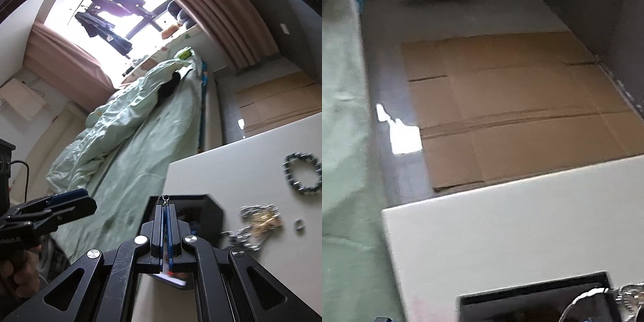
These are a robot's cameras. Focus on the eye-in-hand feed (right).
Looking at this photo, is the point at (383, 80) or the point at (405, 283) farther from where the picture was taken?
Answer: That's the point at (383, 80).
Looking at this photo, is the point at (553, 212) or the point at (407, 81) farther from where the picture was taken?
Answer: That's the point at (407, 81).
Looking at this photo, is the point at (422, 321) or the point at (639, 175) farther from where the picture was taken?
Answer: That's the point at (639, 175).
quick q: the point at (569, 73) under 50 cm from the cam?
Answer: no
